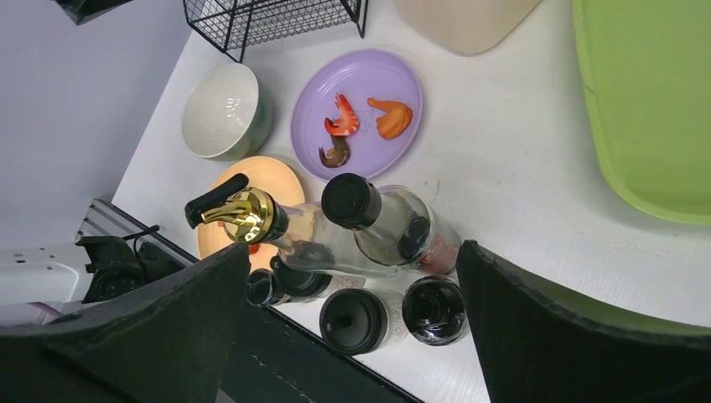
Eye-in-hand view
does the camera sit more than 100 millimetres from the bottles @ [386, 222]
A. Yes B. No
A
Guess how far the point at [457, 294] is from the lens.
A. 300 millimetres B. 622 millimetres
A
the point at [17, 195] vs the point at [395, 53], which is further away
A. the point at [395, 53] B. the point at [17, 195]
B
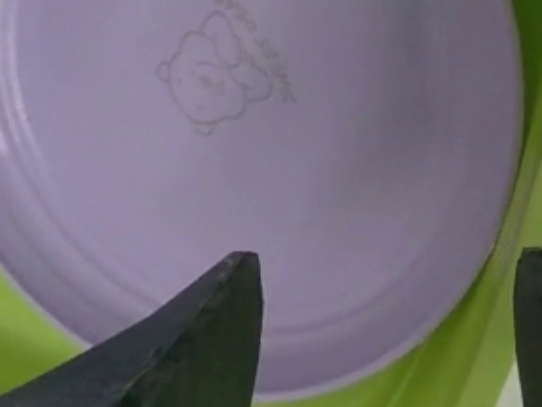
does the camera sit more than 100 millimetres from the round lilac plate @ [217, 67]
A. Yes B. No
A
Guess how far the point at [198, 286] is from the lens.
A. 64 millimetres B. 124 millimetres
B
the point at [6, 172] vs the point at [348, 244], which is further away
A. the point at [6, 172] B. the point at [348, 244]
A
